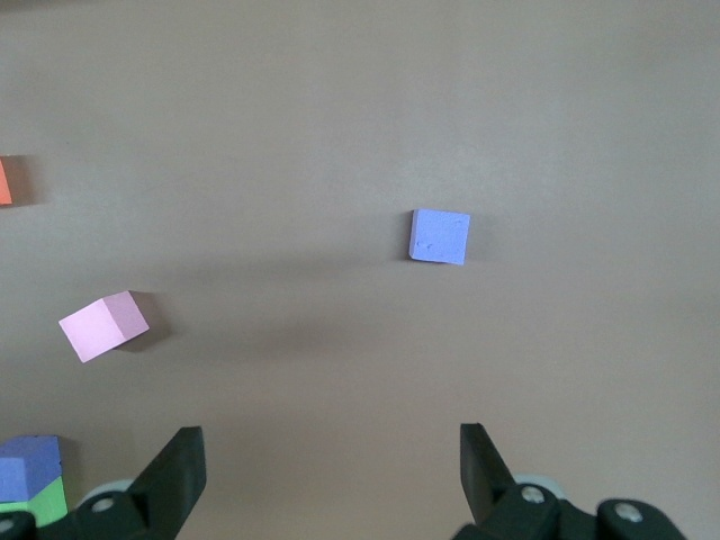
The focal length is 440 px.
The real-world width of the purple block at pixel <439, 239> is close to 2.5 inches.
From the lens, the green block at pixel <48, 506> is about 23.0 inches away.
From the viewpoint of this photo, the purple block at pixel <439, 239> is 19.8 inches away.
